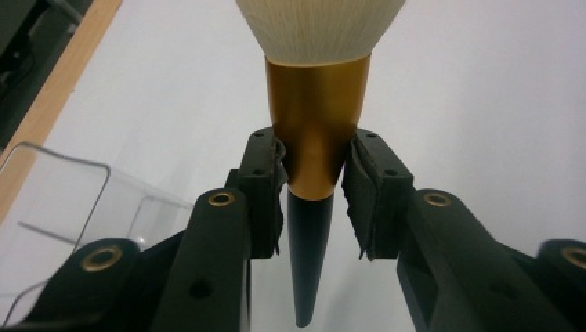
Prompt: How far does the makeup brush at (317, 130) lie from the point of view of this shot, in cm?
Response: 8.3 centimeters.

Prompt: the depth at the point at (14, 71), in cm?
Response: Its depth is about 167.5 centimeters.

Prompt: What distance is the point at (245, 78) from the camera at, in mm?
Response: I'd say 274 millimeters.

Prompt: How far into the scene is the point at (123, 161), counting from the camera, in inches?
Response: It's roughly 11.0 inches from the lens.

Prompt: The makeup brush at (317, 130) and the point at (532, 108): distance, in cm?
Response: Somewhere around 18.5 centimeters.

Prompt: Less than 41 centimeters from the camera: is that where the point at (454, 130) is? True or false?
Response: True.

